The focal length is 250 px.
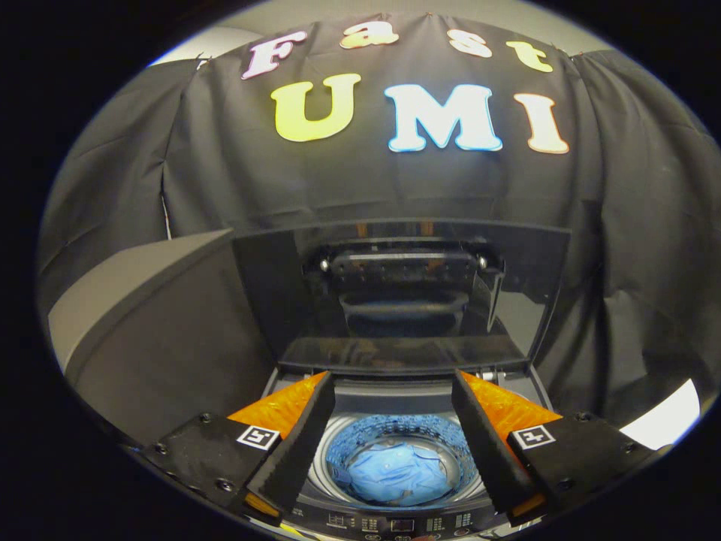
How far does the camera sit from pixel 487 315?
23.7cm

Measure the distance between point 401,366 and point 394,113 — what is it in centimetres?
77.4

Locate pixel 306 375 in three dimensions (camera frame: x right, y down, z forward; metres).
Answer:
(-0.079, 0.163, 0.306)

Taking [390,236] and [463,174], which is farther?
[463,174]

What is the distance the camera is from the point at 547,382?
2.342 feet

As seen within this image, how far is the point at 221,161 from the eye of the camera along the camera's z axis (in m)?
0.701

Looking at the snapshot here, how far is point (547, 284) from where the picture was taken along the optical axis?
0.212 m

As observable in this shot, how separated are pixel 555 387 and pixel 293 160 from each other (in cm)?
142.0

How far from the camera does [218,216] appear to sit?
78.1 cm

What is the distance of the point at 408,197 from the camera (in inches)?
27.89

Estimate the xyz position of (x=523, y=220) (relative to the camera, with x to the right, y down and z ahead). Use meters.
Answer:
(0.521, -0.197, 0.660)

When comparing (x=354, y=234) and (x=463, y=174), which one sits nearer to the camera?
(x=354, y=234)

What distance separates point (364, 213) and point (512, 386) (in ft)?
2.181

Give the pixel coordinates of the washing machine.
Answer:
(392, 522)

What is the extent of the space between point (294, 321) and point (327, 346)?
53mm

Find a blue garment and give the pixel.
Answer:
[396, 473]

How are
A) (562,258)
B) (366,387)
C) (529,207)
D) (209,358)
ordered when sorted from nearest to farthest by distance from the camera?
(562,258), (209,358), (366,387), (529,207)

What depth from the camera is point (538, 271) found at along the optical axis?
0.680 ft

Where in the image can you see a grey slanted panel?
(152, 330)

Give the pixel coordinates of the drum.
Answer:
[399, 439]

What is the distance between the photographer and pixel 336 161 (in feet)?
2.322
